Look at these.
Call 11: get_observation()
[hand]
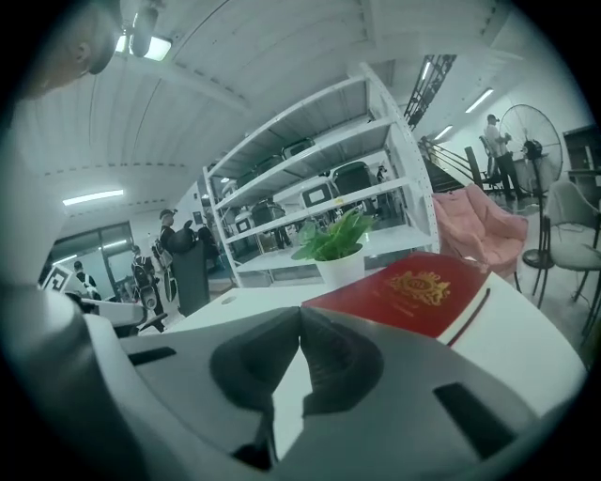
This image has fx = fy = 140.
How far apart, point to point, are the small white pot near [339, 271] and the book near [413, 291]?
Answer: 13.0 centimetres
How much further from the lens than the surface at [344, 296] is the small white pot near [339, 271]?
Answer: 4.6 centimetres
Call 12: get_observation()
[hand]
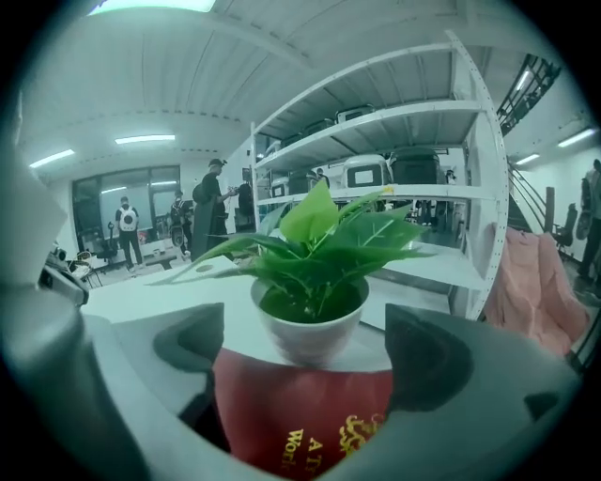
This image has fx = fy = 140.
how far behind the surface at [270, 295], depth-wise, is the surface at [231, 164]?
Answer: 390.4 centimetres
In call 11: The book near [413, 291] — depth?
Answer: 15.4 centimetres
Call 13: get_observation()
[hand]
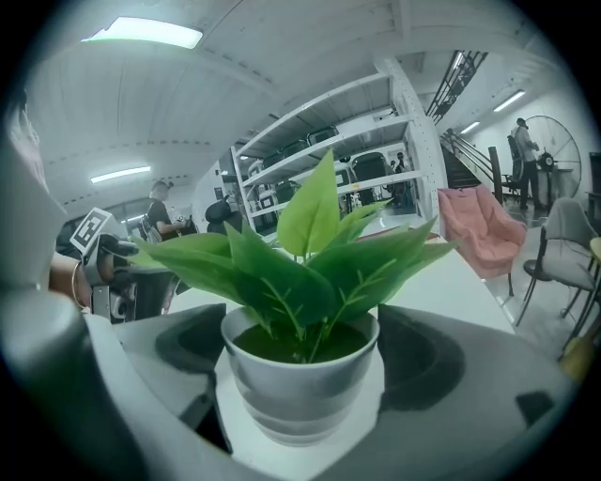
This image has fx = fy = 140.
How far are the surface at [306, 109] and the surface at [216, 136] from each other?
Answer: 226.9 centimetres
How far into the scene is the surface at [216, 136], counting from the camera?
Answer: 221.9 centimetres
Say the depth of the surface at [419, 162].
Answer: 98.0 centimetres
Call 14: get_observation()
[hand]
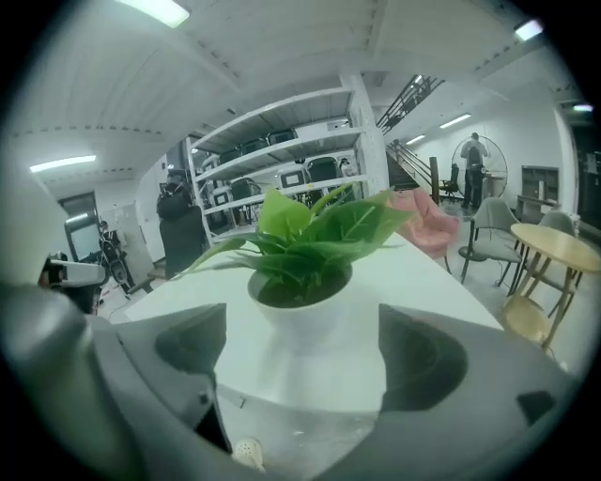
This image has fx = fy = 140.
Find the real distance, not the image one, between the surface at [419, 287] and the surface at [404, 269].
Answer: 6.4 centimetres
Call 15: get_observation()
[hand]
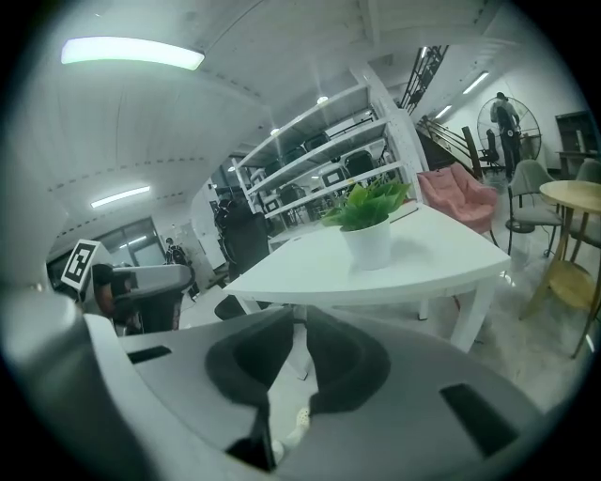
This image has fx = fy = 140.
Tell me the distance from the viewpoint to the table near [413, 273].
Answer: 20.5 centimetres
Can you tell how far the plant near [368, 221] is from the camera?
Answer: 26.3 centimetres
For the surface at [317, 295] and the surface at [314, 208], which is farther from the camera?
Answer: the surface at [314, 208]
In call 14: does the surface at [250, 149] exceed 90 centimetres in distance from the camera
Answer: yes
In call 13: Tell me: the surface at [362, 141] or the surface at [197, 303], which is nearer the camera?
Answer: the surface at [197, 303]
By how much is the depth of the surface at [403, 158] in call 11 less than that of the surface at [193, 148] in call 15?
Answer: 107.7 centimetres
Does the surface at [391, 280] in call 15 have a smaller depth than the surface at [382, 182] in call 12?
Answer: yes
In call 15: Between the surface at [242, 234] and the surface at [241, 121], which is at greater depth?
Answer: the surface at [241, 121]
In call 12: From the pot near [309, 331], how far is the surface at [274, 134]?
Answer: 188.0 centimetres
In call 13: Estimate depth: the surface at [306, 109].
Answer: 103.7 centimetres
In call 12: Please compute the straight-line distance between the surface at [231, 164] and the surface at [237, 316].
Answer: 506.0 centimetres
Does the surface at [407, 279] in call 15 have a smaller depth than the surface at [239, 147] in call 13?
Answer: yes
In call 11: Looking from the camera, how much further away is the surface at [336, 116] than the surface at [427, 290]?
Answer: 96.9 centimetres
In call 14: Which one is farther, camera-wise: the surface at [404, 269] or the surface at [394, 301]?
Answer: the surface at [404, 269]
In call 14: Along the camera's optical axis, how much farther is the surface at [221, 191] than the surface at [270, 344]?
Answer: 140.0 centimetres
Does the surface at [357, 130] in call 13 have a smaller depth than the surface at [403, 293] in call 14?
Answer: no
